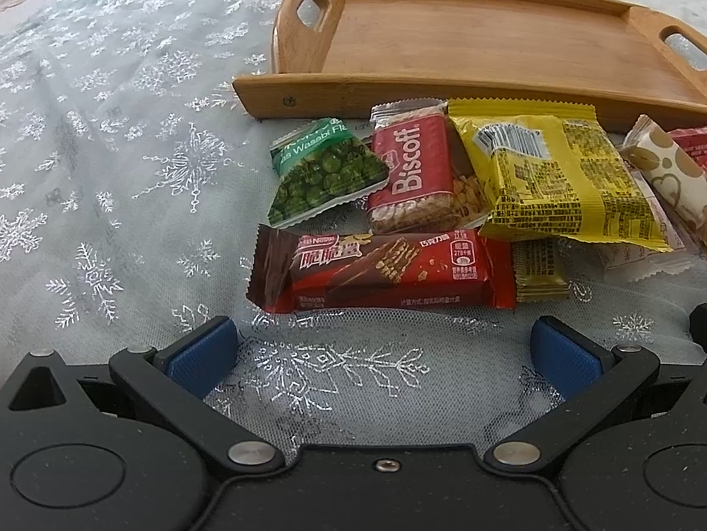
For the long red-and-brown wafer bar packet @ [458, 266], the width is 1in.
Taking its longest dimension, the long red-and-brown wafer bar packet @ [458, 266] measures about 4in.
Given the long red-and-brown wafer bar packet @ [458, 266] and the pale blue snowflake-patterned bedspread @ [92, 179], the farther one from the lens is the pale blue snowflake-patterned bedspread.
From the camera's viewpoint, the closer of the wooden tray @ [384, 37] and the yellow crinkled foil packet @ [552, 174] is the yellow crinkled foil packet.
